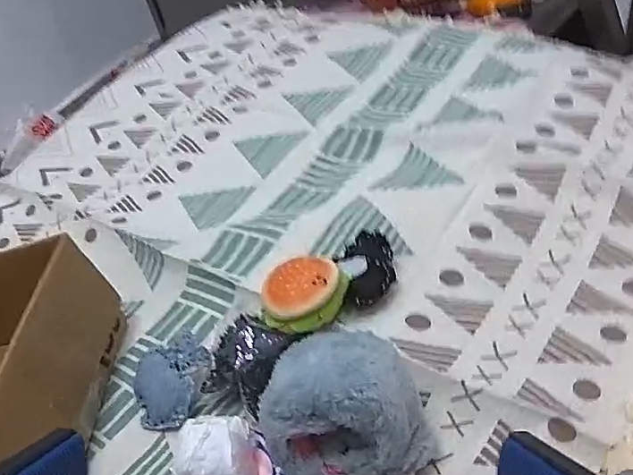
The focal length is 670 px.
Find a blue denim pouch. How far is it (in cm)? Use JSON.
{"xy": [169, 387], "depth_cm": 42.7}
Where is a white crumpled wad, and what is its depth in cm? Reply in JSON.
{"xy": [215, 450], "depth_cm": 35.5}
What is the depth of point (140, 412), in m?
0.451
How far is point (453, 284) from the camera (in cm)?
45.3
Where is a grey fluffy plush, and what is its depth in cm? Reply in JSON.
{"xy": [348, 410], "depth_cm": 32.2}
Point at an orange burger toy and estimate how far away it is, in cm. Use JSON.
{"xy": [303, 291], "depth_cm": 42.2}
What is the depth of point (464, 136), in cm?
53.8
